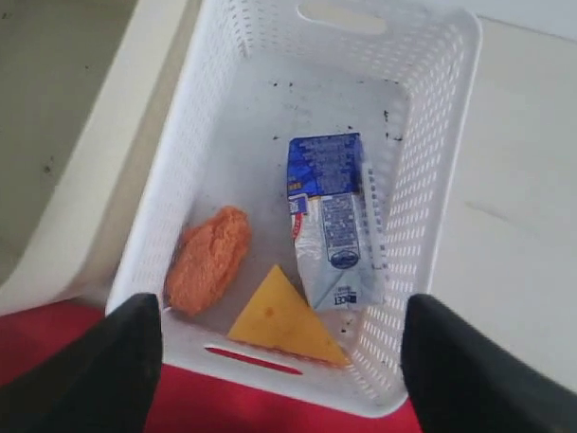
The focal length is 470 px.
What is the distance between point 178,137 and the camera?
248mm

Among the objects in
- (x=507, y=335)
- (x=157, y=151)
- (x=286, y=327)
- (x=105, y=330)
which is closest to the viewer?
(x=105, y=330)

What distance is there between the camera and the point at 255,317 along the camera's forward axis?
27.6 cm

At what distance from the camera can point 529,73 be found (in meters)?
0.337

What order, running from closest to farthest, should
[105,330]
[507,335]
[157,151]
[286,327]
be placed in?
1. [105,330]
2. [157,151]
3. [286,327]
4. [507,335]

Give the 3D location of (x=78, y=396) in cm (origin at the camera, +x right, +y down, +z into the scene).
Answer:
(-3.3, 2.8, 7.5)

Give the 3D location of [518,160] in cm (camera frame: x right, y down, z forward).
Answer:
(16.0, -3.9, 32.9)

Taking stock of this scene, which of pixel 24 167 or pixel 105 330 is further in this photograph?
pixel 24 167

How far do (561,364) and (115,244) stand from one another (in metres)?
0.292

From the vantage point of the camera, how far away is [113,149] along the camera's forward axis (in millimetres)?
210

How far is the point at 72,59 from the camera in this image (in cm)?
32.4

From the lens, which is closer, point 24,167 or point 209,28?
point 209,28

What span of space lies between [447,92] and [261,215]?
138 millimetres

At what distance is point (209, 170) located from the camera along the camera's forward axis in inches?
12.47

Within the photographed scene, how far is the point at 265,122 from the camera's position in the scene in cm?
32.2

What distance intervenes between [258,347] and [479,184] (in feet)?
0.609

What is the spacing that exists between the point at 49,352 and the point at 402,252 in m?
0.223

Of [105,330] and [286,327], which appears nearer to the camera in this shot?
[105,330]

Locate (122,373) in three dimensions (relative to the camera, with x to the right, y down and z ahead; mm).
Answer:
(-33, 31, 94)

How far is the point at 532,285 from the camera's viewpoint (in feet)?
1.046

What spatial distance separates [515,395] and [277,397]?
0.238 m

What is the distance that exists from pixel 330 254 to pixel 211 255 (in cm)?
7.3

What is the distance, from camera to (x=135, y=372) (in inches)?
3.99
